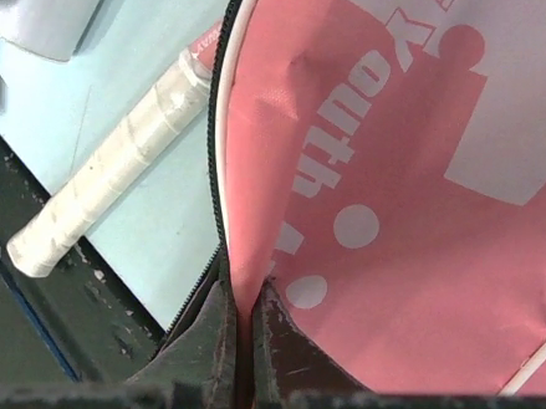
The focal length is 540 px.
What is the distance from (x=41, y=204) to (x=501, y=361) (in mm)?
276

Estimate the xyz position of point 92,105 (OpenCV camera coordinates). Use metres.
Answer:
(-0.109, -0.060, 0.319)

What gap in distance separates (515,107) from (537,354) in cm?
8.6

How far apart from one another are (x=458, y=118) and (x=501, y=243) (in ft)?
0.15

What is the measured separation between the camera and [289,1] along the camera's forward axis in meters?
0.12

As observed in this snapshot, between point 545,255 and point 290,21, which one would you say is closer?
point 290,21

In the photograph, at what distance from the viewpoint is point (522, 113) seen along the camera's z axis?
0.19 m

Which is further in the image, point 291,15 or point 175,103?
point 175,103

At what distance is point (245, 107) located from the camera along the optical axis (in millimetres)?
118

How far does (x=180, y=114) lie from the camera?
10.53 inches

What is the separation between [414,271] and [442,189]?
0.099 feet

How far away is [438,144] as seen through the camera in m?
0.18

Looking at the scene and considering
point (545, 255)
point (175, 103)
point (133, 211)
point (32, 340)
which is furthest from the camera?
point (32, 340)

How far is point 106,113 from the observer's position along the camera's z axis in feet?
1.02

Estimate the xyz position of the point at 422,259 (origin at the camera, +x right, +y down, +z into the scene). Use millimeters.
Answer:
(52, 19, 191)

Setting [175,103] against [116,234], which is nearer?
[175,103]

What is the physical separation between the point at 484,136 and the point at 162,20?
7.39 inches

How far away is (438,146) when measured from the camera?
0.18 m

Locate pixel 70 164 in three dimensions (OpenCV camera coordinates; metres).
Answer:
(-0.125, -0.024, 0.326)

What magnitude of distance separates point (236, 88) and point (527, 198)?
0.12 m

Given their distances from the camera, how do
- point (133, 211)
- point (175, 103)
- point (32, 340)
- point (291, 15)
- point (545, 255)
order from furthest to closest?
point (32, 340)
point (133, 211)
point (175, 103)
point (545, 255)
point (291, 15)

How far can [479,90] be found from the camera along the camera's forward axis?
0.19m

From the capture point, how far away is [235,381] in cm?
8.9
